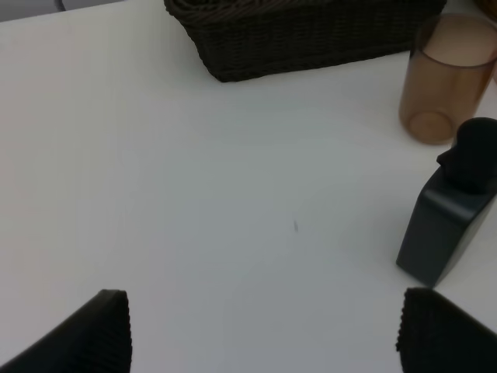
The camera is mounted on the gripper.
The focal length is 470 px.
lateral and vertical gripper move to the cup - 17 centimeters right, then 2 centimeters up.
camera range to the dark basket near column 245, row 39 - 44 centimeters.
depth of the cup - 41 centimeters.
